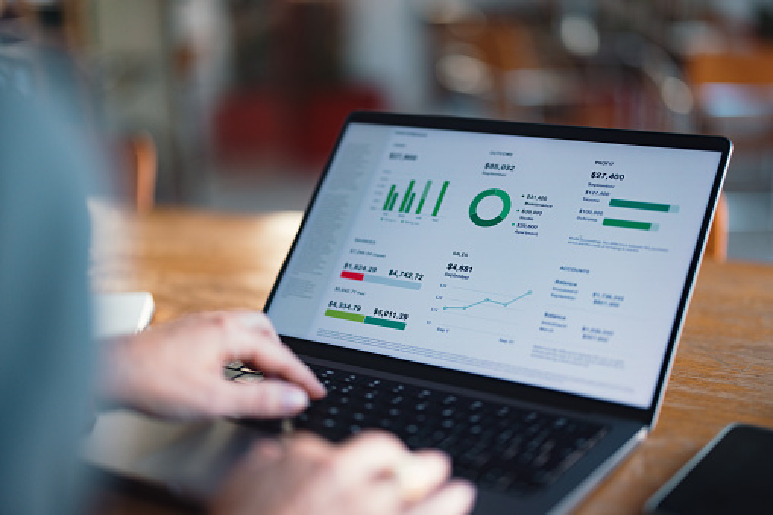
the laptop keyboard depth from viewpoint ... 86.5 centimeters
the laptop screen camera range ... 99.6 centimeters
